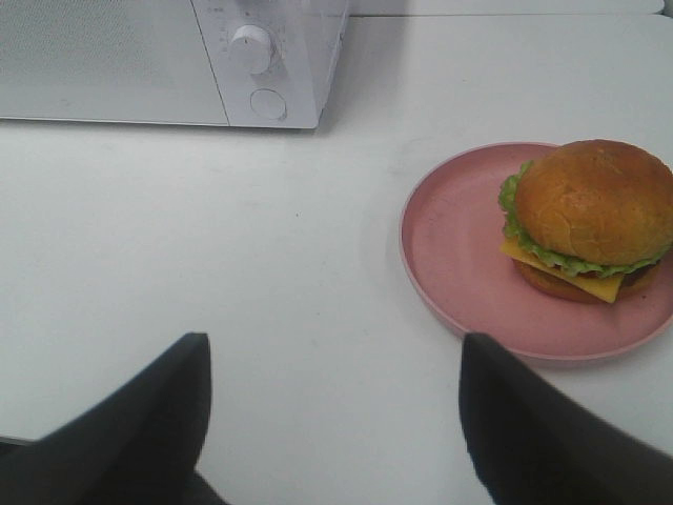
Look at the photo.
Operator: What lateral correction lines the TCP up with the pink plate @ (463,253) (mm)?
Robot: right by 108
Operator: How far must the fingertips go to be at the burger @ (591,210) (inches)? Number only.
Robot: 10.3
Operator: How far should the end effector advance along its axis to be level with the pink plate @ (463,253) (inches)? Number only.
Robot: 11.3
